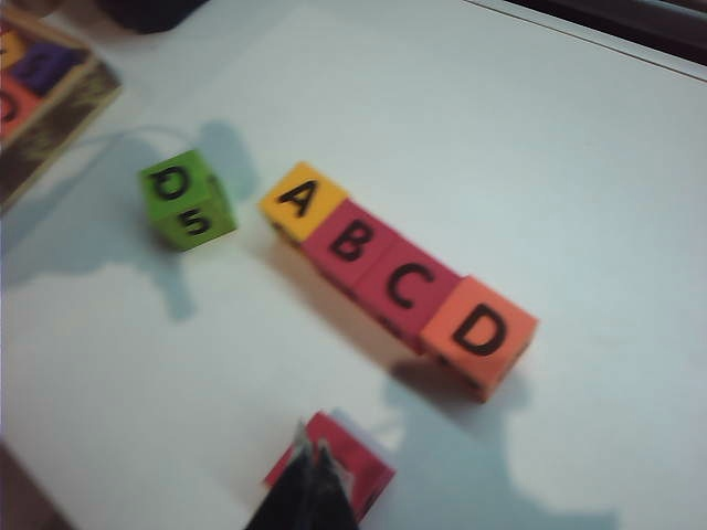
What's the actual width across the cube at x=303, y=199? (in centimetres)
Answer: About 5.1 cm
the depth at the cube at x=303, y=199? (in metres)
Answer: About 0.359 m
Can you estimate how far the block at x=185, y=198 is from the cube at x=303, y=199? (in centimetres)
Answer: About 9.3 cm
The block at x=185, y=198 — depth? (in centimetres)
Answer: About 37.9 cm
